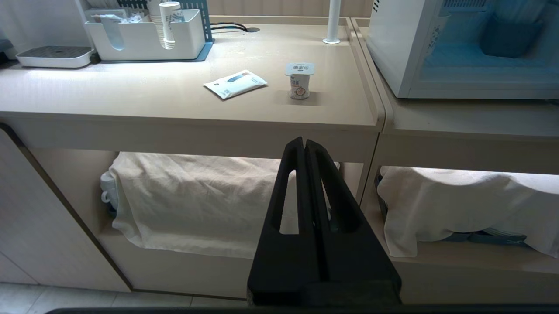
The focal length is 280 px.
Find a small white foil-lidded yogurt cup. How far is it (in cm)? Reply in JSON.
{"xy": [299, 71], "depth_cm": 60.0}
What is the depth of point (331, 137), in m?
0.578
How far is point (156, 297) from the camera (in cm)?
118.3
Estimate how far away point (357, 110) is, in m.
0.591
